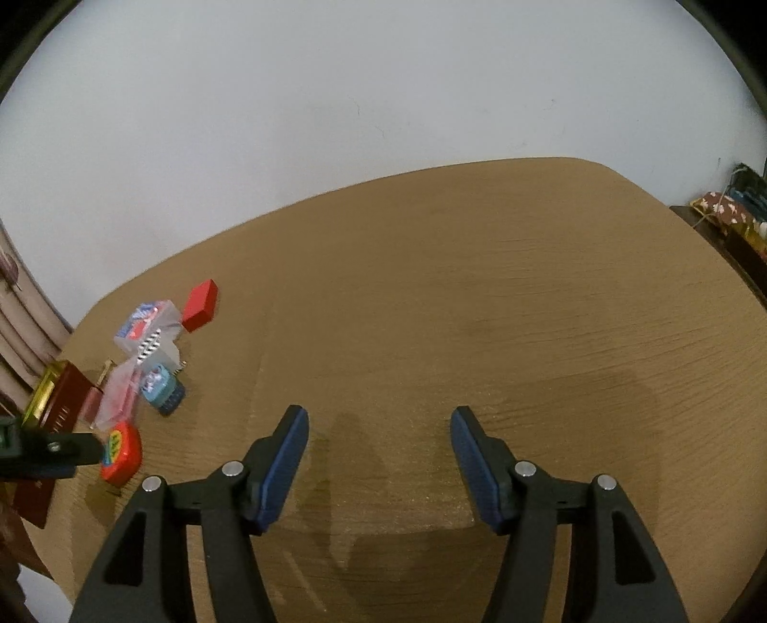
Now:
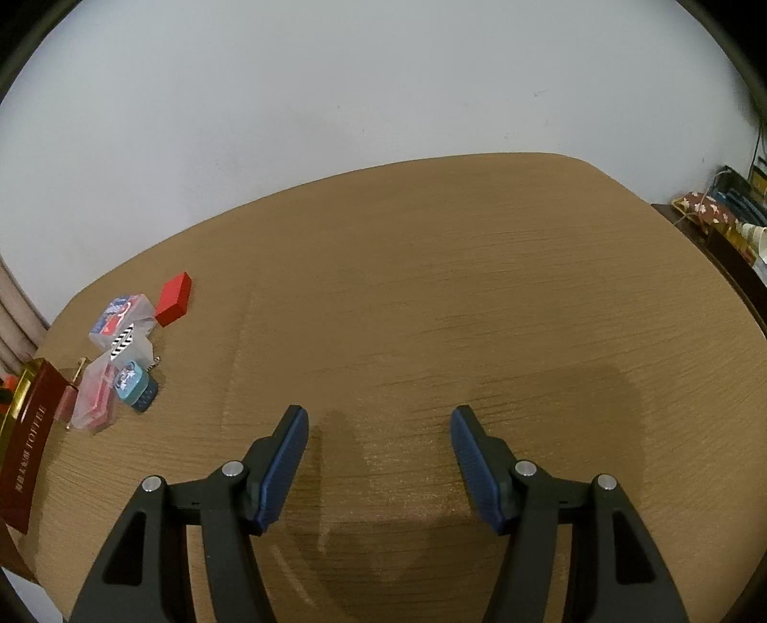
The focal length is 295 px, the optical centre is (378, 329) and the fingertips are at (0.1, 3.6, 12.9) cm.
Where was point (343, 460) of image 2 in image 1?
[353, 461]
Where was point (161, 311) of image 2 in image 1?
[188, 317]
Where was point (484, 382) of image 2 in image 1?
[494, 387]
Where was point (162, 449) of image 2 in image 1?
[186, 450]
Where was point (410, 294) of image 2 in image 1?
[425, 301]
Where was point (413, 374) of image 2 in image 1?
[425, 379]
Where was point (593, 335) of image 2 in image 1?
[605, 343]
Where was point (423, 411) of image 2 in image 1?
[433, 414]
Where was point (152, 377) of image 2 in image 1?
[178, 381]
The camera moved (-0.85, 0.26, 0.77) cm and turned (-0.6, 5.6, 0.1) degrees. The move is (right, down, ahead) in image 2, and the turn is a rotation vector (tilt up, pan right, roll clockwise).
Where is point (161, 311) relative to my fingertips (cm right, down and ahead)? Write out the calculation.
Same point in image 1: (188, 317)
Lens distortion: too large to triangulate
Depth by eye ≈ 22.8 cm
Right of the camera ≈ -20.9 cm
Down from the camera ≈ -1.8 cm
From the fingertips = (right, down, depth) − fingertips = (-20.9, -1.8, 22.8) − (0.1, 3.6, 12.9) = (-21.0, -5.4, 9.9) cm
Between the fingers? no
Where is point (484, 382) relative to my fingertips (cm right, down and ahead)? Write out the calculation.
Same point in image 1: (494, 387)
Lens distortion: small
Corrected for the turn = (494, 387) rotated by (0.6, -5.6, -0.1) degrees = (462, 382)
Disparity in x = 462 − 484 = -22 px
Pixels from centre = 462 − 378 = 84 px
Depth = (focal length × move right − pixels from centre × move ahead) / disparity = (295 × (-0.85) − 84 × 0.77) / (-22) = (-250.75 − 64.68) / (-22) = -315.43 / (-22) = 14.3 cm
Right of the camera ≈ 5.5 cm
Down from the camera ≈ 2.7 cm
From the fingertips = (right, down, depth) − fingertips = (5.5, 2.7, 14.3) − (0.1, 3.6, 12.9) = (5.4, -0.9, 1.4) cm
Between the fingers? no
